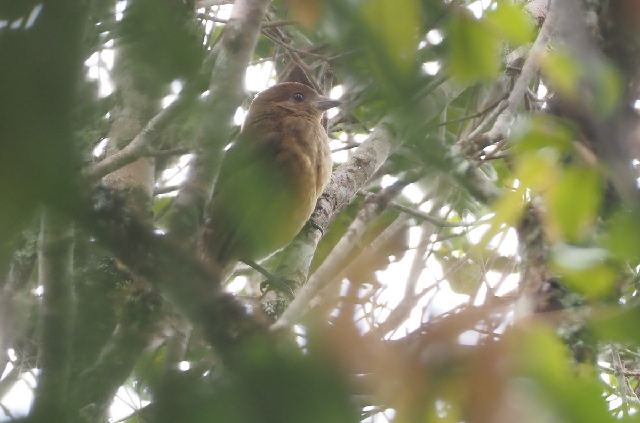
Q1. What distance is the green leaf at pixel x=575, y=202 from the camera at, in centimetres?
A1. Close to 47.6 centimetres.

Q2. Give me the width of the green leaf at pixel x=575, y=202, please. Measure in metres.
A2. Approximately 0.027 metres.

